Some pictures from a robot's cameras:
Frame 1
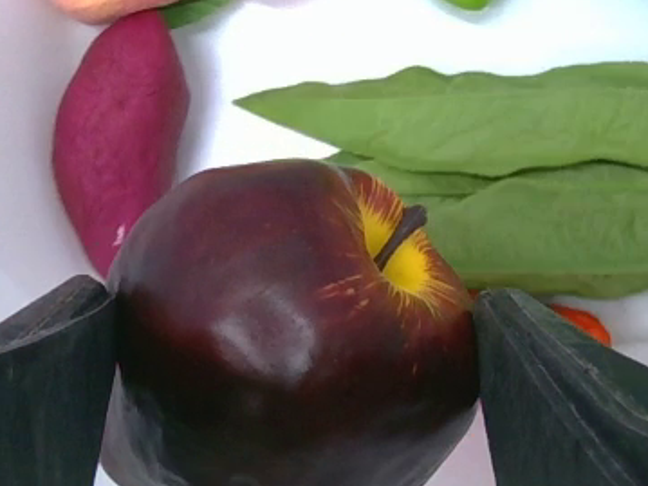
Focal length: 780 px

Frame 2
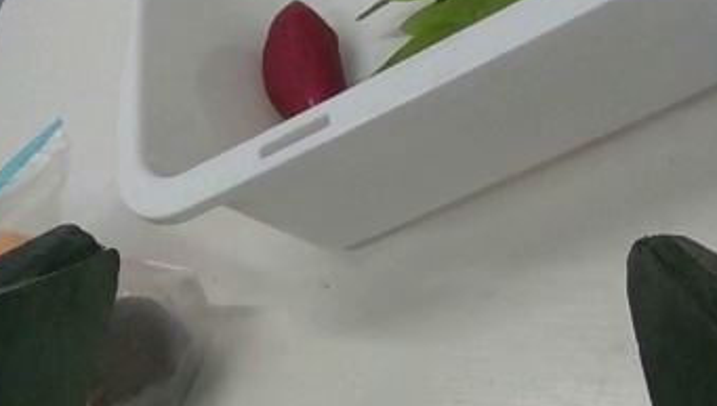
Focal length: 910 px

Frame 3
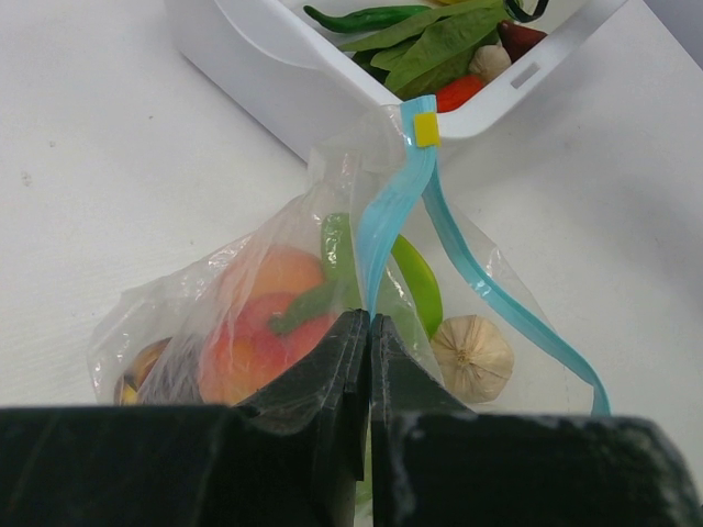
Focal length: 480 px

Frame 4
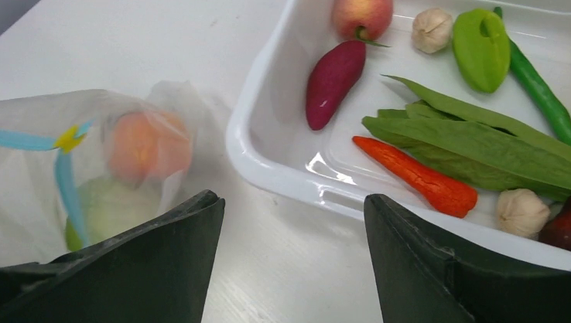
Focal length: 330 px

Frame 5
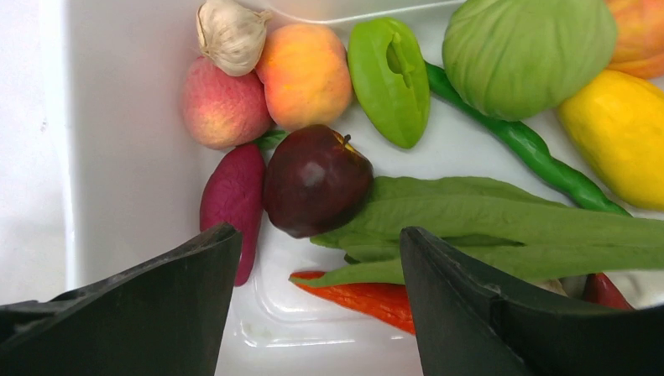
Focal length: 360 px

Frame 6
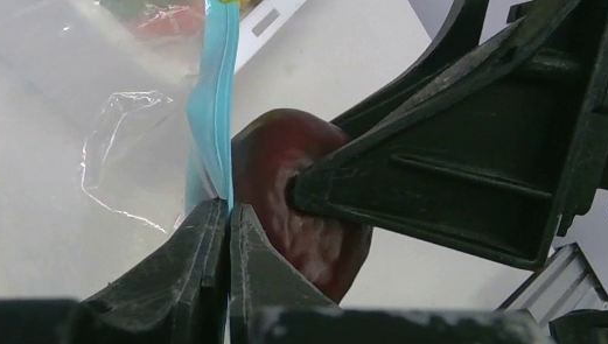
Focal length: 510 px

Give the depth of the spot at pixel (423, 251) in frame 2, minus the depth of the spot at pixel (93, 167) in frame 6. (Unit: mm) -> 166
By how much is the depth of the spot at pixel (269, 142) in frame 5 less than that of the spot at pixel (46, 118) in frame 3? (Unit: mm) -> 96
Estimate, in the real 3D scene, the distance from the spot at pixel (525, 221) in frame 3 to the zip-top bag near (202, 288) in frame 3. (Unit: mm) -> 300
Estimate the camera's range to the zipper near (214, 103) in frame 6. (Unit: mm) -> 143
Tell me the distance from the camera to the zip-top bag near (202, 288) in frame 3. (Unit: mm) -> 351
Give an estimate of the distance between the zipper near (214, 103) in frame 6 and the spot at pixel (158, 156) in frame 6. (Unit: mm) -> 241
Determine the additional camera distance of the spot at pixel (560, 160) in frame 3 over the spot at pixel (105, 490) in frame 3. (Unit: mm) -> 468
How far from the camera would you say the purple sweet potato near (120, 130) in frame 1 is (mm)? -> 292
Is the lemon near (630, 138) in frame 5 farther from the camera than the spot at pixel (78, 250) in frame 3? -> No.
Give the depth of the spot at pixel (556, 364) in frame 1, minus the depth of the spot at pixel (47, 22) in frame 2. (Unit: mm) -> -763
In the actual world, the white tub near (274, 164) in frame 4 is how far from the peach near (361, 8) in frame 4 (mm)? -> 229
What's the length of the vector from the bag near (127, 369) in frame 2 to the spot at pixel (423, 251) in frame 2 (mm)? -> 196
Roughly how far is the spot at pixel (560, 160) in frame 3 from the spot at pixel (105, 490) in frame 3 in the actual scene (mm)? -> 542
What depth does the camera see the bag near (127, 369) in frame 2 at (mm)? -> 562
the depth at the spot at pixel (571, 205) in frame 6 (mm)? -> 183
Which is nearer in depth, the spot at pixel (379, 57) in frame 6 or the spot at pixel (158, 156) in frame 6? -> spot at pixel (158, 156) in frame 6
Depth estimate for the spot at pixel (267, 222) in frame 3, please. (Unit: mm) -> 380
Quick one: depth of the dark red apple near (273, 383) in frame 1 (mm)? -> 119
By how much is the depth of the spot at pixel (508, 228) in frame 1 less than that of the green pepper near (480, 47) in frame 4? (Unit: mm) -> 101
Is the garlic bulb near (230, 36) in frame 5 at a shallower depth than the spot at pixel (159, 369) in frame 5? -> No.
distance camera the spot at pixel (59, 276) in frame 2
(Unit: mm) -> 130
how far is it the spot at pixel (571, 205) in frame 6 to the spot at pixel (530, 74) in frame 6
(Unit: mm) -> 49
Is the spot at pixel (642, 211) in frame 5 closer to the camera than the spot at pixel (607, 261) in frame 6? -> Yes.
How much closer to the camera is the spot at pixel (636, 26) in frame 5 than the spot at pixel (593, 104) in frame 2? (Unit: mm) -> 205
